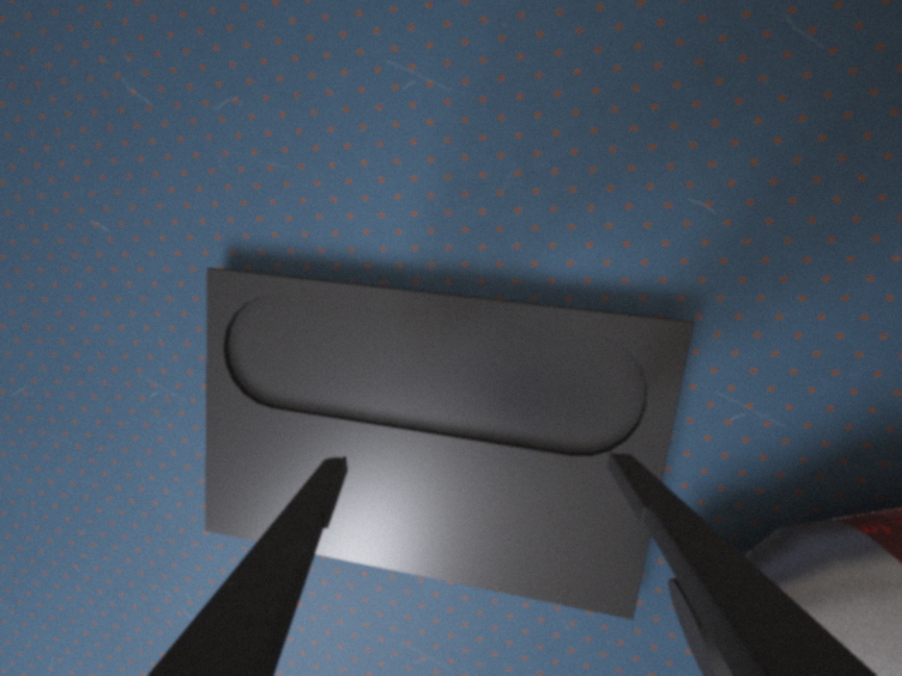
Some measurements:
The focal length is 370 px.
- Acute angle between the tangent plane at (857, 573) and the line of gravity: 23°
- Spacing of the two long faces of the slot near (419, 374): 0.05m
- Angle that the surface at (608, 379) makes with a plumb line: 90°
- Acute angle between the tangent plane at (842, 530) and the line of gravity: 11°
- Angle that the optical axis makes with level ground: 79°
